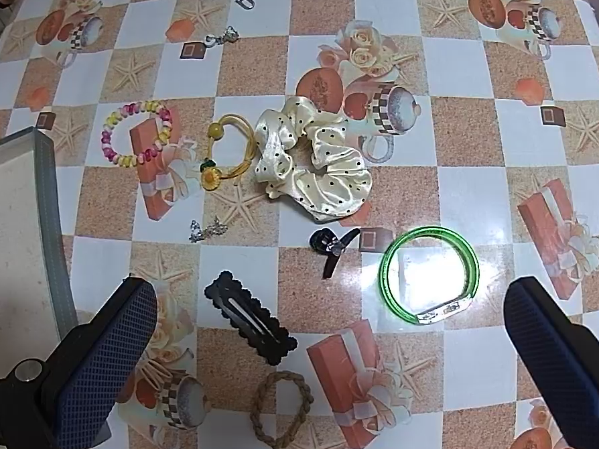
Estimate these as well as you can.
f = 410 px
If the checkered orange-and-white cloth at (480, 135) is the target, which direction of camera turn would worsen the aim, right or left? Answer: left
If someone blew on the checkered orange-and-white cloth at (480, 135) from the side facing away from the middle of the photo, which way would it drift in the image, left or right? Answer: left
